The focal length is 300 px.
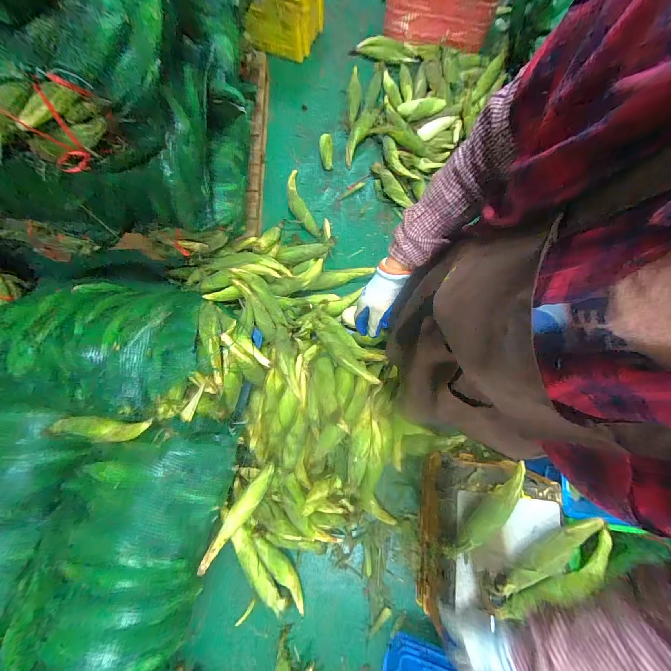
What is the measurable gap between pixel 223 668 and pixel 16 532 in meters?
0.908

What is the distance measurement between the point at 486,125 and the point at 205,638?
1.795 metres

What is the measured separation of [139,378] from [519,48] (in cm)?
235.8

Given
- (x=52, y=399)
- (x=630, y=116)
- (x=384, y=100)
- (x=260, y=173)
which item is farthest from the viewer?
(x=384, y=100)

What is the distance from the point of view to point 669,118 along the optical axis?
144mm

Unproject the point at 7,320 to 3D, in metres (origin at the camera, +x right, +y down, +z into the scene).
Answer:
(-1.305, -0.062, 1.174)

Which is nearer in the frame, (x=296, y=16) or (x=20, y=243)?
(x=20, y=243)

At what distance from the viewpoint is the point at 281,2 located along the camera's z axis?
159.8 centimetres

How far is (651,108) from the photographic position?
5.72 inches

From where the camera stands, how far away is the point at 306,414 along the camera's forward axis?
3.640 ft

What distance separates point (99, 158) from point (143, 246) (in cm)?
63.5

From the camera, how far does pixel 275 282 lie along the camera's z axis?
1368 mm

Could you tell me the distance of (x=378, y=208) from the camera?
1.543 m

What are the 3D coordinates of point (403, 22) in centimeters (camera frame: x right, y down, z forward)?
(41.7, -191.1, 179.9)

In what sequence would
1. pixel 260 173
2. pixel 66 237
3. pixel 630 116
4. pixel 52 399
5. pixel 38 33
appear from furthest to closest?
pixel 260 173 → pixel 66 237 → pixel 52 399 → pixel 38 33 → pixel 630 116

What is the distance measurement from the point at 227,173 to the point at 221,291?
469 mm

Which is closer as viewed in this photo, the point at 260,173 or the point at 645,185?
the point at 645,185

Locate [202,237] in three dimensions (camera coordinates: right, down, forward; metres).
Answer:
(-0.534, -0.393, 1.185)

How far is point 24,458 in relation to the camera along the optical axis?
983mm

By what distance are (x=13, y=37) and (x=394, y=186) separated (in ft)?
4.399

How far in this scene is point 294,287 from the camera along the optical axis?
1403 millimetres

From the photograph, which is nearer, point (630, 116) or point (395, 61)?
point (630, 116)

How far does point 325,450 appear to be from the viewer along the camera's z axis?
105.2 centimetres
